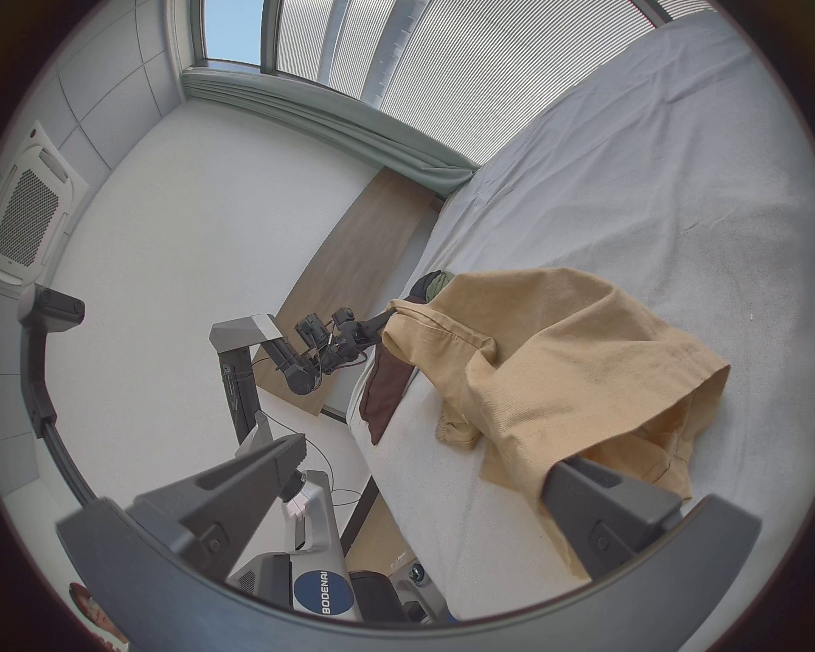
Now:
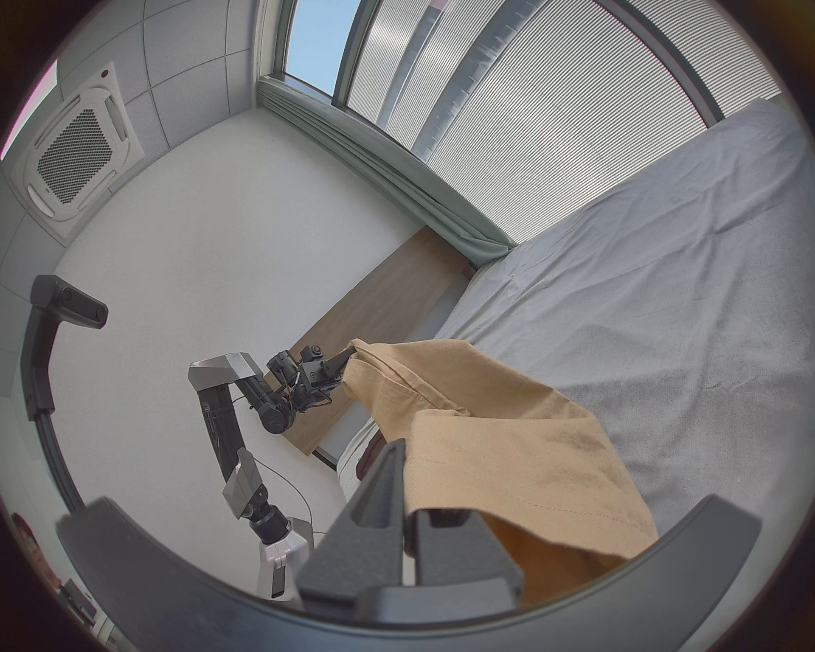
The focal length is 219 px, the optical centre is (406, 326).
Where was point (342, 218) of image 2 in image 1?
[296, 179]
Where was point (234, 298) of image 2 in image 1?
[209, 286]
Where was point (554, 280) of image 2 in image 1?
[515, 184]
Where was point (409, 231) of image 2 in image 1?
[368, 176]
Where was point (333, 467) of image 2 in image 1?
[342, 421]
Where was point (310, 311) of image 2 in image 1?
[285, 277]
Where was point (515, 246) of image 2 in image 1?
[478, 168]
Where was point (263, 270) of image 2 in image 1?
[230, 251]
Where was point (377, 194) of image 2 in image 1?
[327, 147]
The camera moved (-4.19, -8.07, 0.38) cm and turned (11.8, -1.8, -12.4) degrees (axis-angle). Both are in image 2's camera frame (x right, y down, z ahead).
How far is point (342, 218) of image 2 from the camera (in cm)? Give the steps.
Same point in image 1: (296, 179)
Lens distortion: too large to triangulate
Depth by eye ≈ 129.3 cm
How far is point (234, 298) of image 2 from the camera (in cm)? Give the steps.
Same point in image 1: (209, 286)
Lens distortion: too large to triangulate
Depth by eye ≈ 95.8 cm
